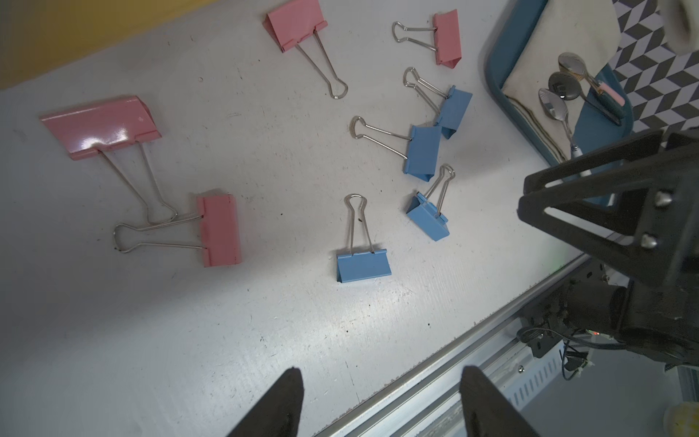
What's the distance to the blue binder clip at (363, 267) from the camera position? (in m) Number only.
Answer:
0.24
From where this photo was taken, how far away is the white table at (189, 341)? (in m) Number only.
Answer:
0.19
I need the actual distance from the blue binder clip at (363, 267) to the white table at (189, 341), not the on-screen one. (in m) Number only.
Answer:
0.15
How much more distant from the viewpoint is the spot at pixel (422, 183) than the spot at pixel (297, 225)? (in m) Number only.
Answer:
0.05
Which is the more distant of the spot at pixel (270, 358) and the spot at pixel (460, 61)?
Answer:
spot at pixel (460, 61)
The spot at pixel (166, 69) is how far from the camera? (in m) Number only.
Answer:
0.19
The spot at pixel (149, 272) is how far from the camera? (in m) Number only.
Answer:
0.18
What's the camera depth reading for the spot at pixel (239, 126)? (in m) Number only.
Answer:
0.21
